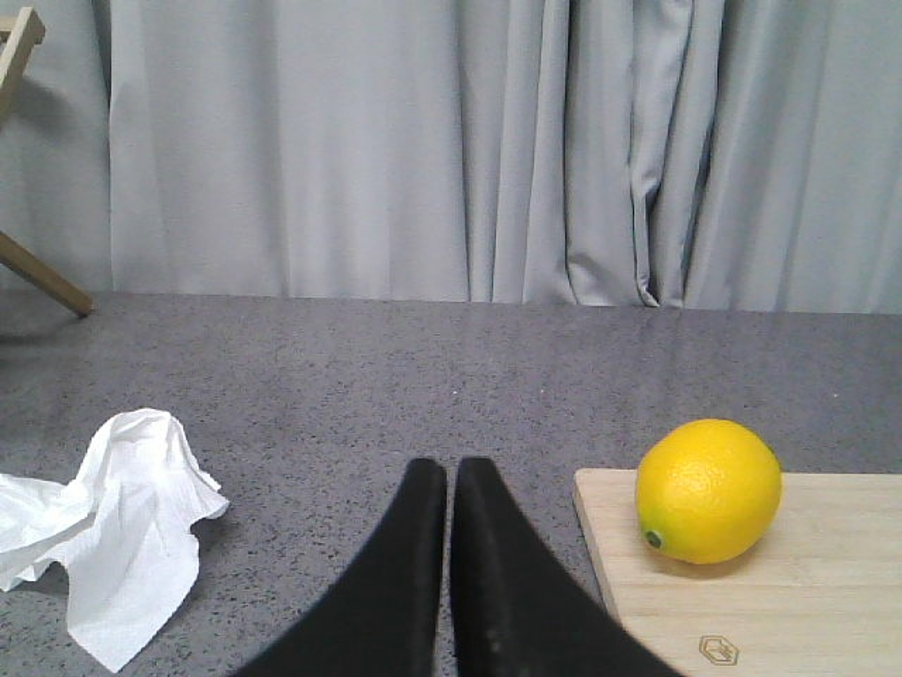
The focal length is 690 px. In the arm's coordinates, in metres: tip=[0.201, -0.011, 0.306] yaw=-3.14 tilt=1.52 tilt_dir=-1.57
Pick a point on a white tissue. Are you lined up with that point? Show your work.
White tissue: pixel (117, 525)
Going straight down, the gripper lands: below the image
Gap right in the image ≈ -0.163 m
Gap up in the image ≈ 0.196 m
Image right, in the arm's axes = (cos(yaw), sin(yaw)) = (cos(-3.14), sin(-3.14)) = (-1.000, -0.002)
Image up, in the arm's axes = (-sin(yaw), cos(yaw)) = (0.002, -1.000)
Move = gap right × image right + gap up × image up = -0.163 × (-1.000, -0.002) + 0.196 × (0.002, -1.000) = (0.163, -0.196) m
Goal = tip + move = (0.201, -0.011) + (0.163, -0.196) = (0.364, -0.207) m
Distance to move = √(0.163² + (-0.196)²) = 0.255 m
Lined up (within 0.02 m)? 0.255 ≥ 0.02, so no
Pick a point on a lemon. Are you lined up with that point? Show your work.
Lemon: pixel (709, 483)
Going straight down, the gripper lands: below the image
Gap right in the image ≈ 0.136 m
Gap up in the image ≈ 0.187 m
Image right, in the arm's axes = (cos(yaw), sin(yaw)) = (cos(-3.14), sin(-3.14)) = (-1.000, -0.002)
Image up, in the arm's axes = (-sin(yaw), cos(yaw)) = (0.002, -1.000)
Move = gap right × image right + gap up × image up = 0.136 × (-1.000, -0.002) + 0.187 × (0.002, -1.000) = (-0.136, -0.187) m
Goal = tip + move = (0.201, -0.011) + (-0.136, -0.187) = (0.065, -0.198) m
Distance to move = √((-0.136)² + (-0.187)²) = 0.231 m
Lined up (within 0.02 m)? 0.231 ≥ 0.02, so no
